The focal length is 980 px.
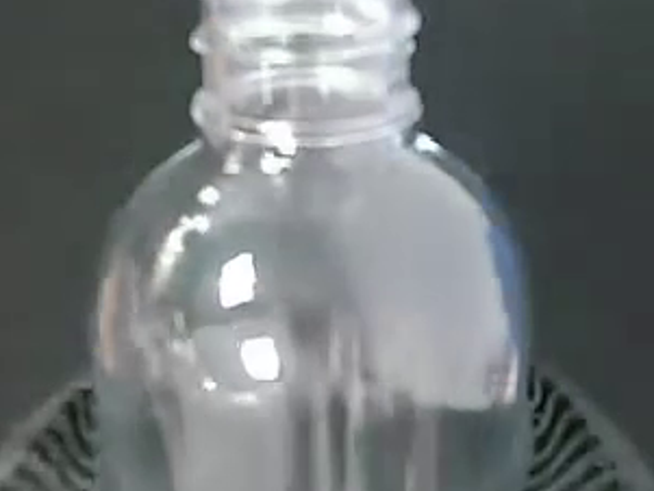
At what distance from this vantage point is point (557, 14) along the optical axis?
281 mm

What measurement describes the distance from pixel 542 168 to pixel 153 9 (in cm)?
11.8

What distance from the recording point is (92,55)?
274 millimetres

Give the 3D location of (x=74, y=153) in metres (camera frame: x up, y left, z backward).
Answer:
(0.025, 0.068, -0.270)

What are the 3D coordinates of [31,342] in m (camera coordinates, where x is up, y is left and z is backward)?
(-0.025, 0.077, -0.262)

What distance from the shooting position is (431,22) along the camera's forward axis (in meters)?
0.279

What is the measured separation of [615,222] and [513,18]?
66mm

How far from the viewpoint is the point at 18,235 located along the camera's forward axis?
0.266m

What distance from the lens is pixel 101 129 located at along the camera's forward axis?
0.890 ft

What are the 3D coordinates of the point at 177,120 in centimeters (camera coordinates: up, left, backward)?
(3.5, 4.1, -27.2)

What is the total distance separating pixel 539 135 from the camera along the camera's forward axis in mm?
275

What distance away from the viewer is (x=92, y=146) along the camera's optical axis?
27.0 centimetres

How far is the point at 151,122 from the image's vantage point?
0.272m

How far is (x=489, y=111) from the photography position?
27.6cm

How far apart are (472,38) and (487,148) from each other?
0.108 ft
